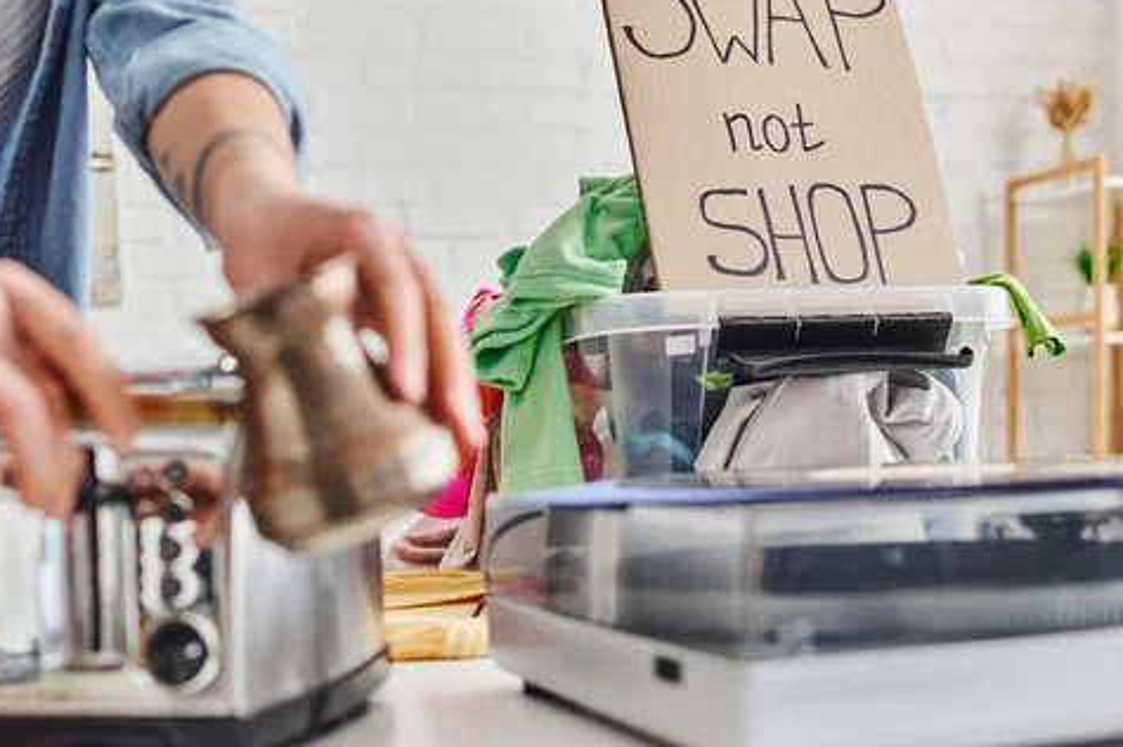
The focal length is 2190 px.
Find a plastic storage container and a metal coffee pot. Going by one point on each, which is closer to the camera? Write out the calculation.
Plastic storage container: pixel (767, 343), depth ~ 149.6 cm
Metal coffee pot: pixel (308, 417), depth ~ 84.1 cm
Comparison: 84.1 < 149.6
Answer: metal coffee pot
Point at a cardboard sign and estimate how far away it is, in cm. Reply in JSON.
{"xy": [767, 95], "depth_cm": 152.0}
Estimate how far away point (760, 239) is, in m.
1.472
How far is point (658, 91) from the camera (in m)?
1.503
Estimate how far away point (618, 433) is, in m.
1.532
